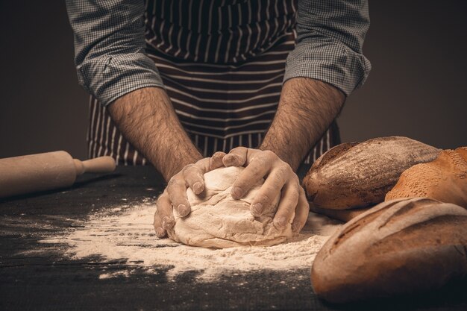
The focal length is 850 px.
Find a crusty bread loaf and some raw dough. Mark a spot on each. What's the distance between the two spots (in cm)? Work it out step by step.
Crusty bread loaf: at (362, 171), depth ≈ 145.2 cm
Raw dough: at (226, 217), depth ≈ 140.0 cm
Gap across the image ≈ 24.5 cm
Depth gap = 145.2 - 140.0 = 5.2 cm
Total distance = √(gap across the image² + depth gap²) = √(24.5² + 5.2²) = 25.0 cm
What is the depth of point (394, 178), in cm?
143.9
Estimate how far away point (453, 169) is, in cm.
136.7
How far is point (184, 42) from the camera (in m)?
2.02
